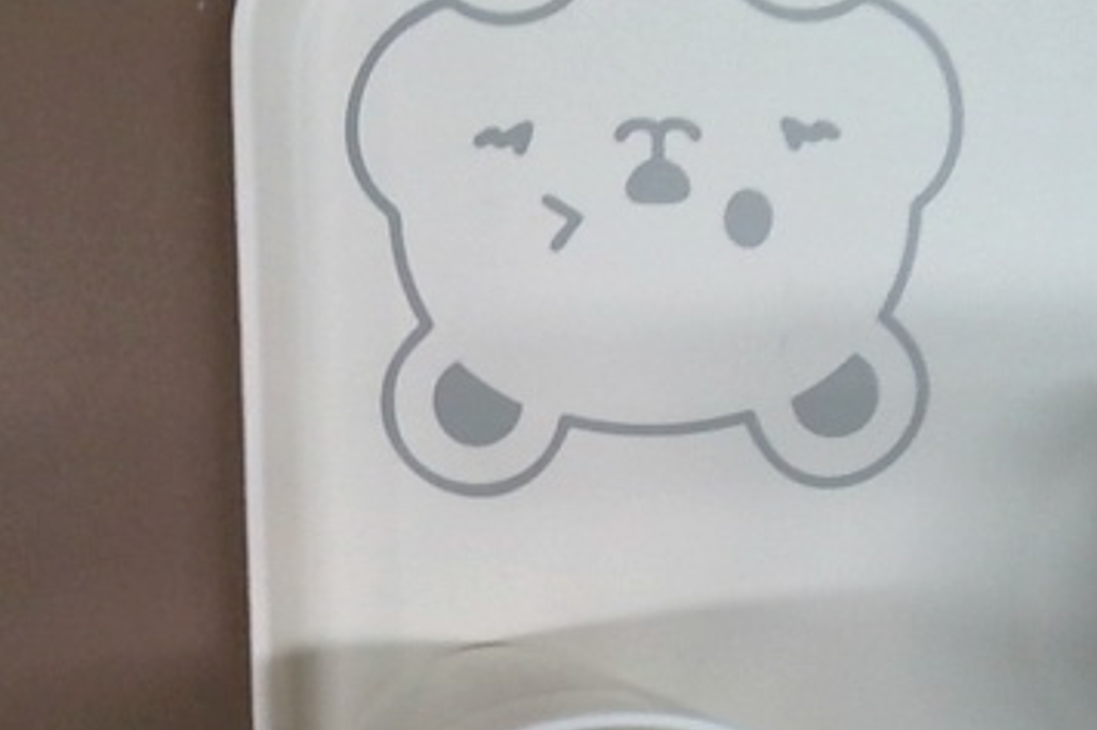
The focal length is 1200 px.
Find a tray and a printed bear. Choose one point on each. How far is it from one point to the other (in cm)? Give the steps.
Tray: pixel (796, 251), depth ~ 20.3 cm
Printed bear: pixel (654, 180), depth ~ 20.1 cm
Offset across the image ~ 2.7 cm
Depth offset = 20.3 - 20.1 = 0.2 cm
Distance = sqrt(offset across the image**2 + depth offset**2) = sqrt(2.7**2 + 0.2**2) = 2.7 cm
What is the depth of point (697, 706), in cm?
21.0
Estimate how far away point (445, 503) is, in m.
0.205
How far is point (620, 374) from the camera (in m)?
0.204
